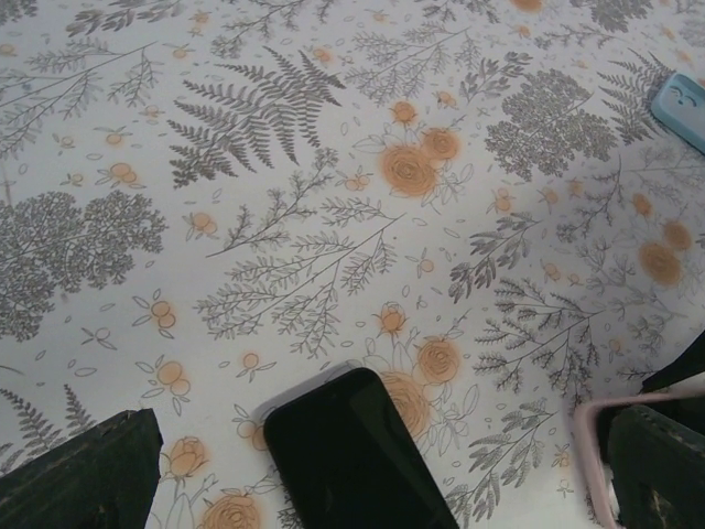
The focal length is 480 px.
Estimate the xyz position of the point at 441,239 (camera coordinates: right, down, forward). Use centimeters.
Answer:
(6.3, -1.7, 33.5)

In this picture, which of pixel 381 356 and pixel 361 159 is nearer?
pixel 381 356

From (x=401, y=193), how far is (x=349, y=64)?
124mm

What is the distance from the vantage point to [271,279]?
11.61 inches

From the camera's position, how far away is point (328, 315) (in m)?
0.294

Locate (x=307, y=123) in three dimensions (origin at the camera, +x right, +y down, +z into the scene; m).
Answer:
(-0.032, -0.103, 0.351)

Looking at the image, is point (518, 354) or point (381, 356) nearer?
point (381, 356)

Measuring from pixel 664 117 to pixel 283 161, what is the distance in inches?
14.71

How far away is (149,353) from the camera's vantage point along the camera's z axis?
26.2cm

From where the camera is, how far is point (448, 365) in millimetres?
297

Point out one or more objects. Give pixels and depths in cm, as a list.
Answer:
- soft pink phone case (585,435): 28.9 cm

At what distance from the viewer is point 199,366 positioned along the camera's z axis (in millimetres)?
265

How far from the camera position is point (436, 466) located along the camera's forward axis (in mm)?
270

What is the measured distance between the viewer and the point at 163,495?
236mm

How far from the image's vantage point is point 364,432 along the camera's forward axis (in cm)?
26.0

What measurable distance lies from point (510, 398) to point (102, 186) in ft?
0.933

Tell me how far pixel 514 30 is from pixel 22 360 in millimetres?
479

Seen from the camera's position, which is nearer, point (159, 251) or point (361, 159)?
point (159, 251)
